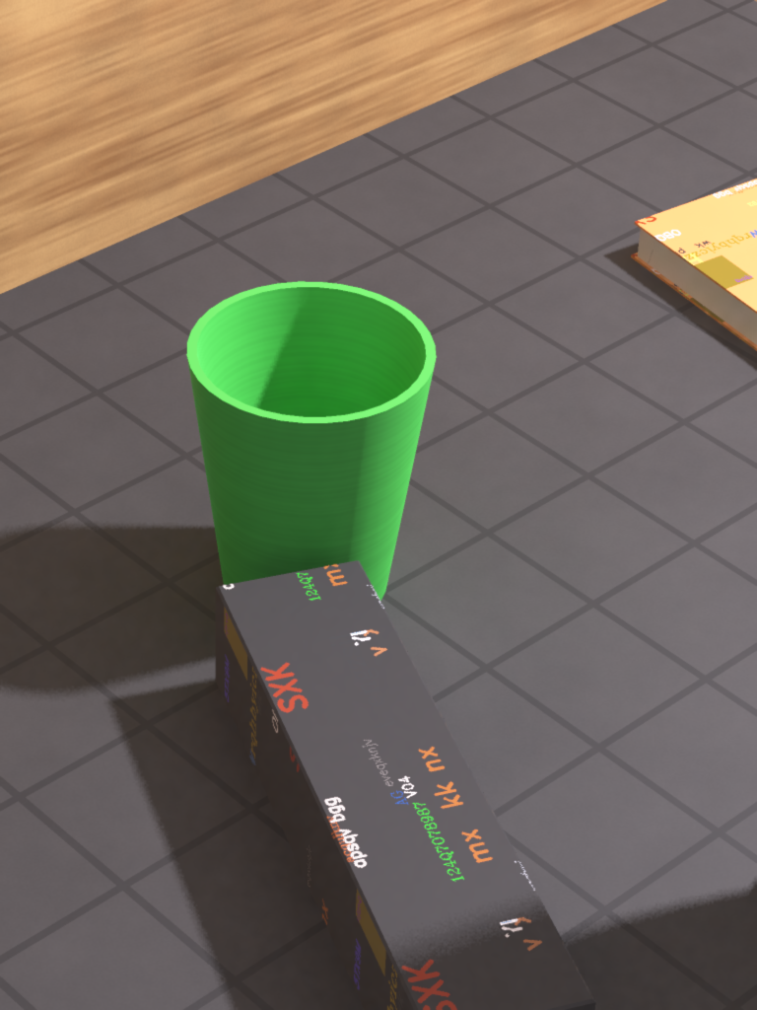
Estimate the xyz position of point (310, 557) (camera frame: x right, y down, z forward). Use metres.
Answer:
(-0.021, 0.016, 0.891)

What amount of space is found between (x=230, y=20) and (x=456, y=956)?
446 millimetres

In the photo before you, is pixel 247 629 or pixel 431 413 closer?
pixel 247 629

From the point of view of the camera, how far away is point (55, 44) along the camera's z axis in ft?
3.35

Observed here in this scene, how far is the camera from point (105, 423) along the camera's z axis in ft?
3.28

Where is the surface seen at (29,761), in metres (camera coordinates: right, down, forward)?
(-0.104, 0.077, 0.862)

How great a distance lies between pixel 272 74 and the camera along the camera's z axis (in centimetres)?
110.7

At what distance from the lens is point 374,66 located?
1147mm

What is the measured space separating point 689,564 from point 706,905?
156 millimetres

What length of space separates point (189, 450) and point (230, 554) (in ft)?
0.29

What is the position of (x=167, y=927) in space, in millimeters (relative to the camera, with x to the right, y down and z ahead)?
(-59, 118, 810)

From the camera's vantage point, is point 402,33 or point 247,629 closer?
point 247,629

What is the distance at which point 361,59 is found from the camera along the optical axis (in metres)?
1.14

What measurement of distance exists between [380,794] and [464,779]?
2.4cm

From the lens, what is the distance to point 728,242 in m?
1.08

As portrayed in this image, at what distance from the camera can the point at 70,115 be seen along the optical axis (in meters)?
1.04

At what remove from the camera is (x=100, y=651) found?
903 mm

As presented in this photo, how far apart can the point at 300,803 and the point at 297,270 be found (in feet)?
1.03

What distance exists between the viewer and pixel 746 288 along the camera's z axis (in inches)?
41.45

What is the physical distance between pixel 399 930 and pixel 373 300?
22.9 centimetres

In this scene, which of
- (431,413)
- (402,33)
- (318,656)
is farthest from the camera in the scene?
(402,33)

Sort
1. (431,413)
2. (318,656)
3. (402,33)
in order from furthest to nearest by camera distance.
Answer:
(402,33) > (431,413) > (318,656)
